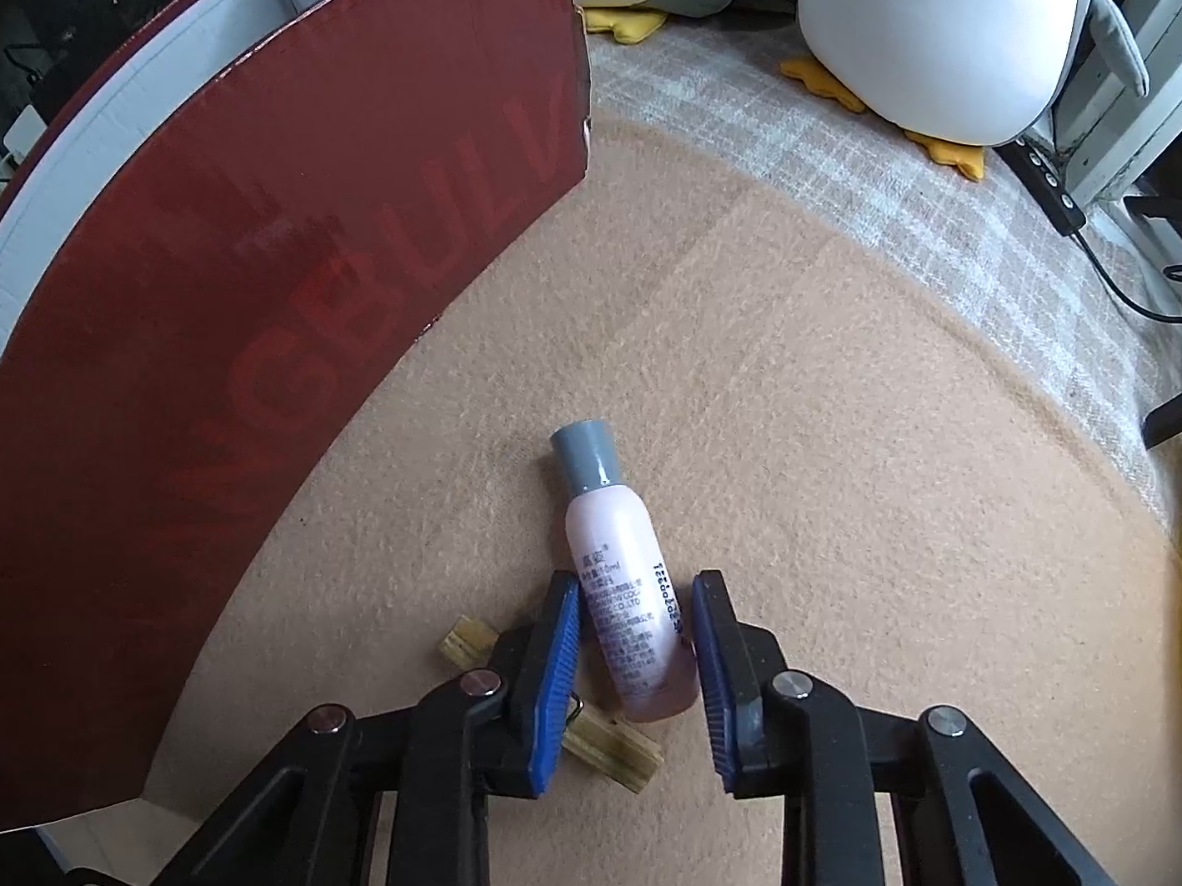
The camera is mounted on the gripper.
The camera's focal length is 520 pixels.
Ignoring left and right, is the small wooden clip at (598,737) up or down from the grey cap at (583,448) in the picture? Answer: down
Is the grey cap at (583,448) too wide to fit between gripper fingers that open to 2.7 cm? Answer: no
